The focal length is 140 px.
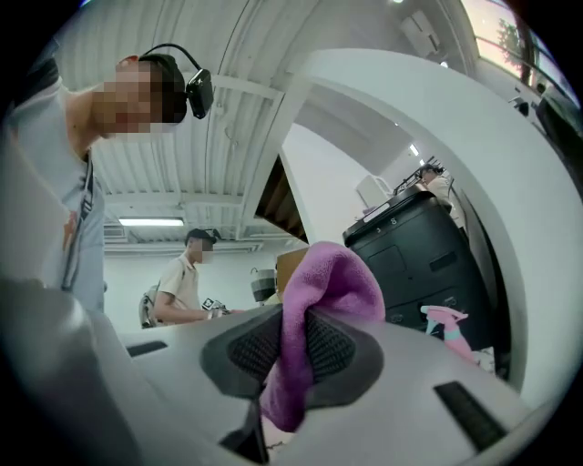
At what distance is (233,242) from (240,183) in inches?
66.92

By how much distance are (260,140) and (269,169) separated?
1.374ft

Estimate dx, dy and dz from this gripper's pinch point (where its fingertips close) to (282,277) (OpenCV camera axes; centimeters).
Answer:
(-5.9, 20.9, 74.9)

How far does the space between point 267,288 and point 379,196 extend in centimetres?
187.9

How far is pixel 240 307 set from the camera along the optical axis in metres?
2.83

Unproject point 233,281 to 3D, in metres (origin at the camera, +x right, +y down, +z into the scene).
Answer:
(-1.428, 1.093, 3.060)

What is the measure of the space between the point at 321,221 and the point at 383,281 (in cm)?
62.2

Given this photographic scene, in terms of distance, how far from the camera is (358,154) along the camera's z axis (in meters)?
3.23

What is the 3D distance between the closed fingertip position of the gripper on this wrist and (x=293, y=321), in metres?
0.02

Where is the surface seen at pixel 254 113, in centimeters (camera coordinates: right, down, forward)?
(-44.1, -141.0, 123.1)

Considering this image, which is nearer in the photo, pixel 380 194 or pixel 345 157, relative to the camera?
pixel 380 194

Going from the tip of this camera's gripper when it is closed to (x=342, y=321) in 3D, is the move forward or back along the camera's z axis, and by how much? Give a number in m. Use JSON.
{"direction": "back", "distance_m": 0.035}

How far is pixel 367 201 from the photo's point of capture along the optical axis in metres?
1.61

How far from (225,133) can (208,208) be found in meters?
1.47

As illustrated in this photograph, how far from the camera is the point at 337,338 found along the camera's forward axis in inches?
2.57

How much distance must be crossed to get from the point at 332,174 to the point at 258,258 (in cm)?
280.8

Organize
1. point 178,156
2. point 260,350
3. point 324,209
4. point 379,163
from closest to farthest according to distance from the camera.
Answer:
point 260,350 < point 324,209 < point 178,156 < point 379,163

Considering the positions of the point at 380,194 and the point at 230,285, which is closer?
the point at 380,194

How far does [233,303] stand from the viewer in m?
2.80

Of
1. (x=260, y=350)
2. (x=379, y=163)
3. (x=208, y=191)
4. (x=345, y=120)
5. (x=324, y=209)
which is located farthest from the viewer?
(x=379, y=163)

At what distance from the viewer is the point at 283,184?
6.802ft

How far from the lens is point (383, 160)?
350.2 centimetres

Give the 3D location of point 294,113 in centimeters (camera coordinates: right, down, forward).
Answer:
(1.5, -127.3, 114.0)

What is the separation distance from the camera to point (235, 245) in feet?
10.73

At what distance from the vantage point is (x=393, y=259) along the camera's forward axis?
51.0 centimetres

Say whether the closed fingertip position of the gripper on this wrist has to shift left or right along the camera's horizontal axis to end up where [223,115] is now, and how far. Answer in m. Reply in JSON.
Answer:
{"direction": "left", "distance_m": 0.767}

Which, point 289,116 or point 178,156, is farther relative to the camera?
point 178,156
